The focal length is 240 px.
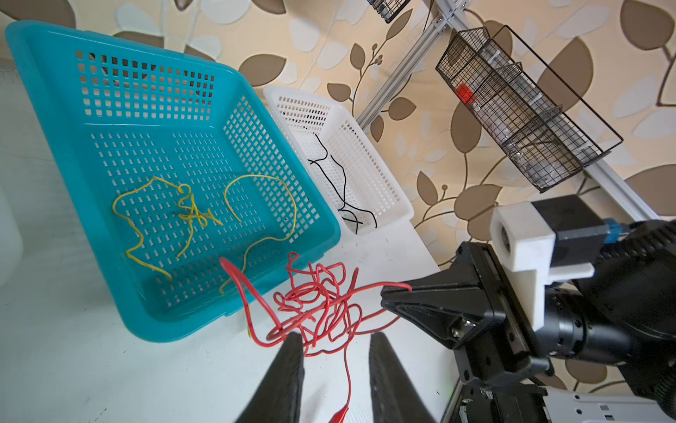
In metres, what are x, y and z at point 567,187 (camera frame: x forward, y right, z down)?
(0.553, 0.540, -0.052)

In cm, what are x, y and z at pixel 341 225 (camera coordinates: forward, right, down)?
(37.2, 0.6, 2.2)

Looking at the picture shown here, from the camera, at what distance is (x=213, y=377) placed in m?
0.267

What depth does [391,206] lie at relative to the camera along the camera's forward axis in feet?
1.900

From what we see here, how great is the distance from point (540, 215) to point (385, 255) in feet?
1.475

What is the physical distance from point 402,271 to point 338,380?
0.301 meters

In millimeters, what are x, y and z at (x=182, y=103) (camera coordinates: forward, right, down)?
(390, -258, -167)

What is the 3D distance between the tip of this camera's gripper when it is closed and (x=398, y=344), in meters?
0.425

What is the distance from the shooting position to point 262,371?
0.299 meters

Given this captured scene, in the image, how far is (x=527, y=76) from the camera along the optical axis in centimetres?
55.1

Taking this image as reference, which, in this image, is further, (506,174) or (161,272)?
(506,174)

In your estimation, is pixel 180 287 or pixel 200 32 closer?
pixel 180 287

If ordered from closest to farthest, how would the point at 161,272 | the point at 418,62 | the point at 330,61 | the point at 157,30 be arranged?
1. the point at 161,272
2. the point at 157,30
3. the point at 330,61
4. the point at 418,62

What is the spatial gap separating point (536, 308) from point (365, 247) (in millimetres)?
393

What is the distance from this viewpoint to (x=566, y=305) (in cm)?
18.5

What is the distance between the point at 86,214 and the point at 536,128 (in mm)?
728

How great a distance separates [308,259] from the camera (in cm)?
30.0

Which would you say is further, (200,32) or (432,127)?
(432,127)

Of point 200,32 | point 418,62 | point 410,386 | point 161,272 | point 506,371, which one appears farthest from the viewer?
point 418,62

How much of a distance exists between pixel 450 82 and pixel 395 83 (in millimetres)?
216

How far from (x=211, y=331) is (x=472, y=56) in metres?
0.735

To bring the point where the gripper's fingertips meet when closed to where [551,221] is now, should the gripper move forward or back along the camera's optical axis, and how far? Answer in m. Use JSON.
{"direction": "forward", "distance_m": 0.039}

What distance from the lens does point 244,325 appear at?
1.027ft

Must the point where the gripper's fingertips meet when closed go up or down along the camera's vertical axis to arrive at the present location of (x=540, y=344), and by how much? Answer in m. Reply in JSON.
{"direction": "down", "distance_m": 0.042}

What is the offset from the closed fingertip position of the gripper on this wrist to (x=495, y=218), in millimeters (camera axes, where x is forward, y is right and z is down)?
(61, 105, -47)

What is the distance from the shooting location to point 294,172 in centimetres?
38.7

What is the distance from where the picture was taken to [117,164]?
0.320 m
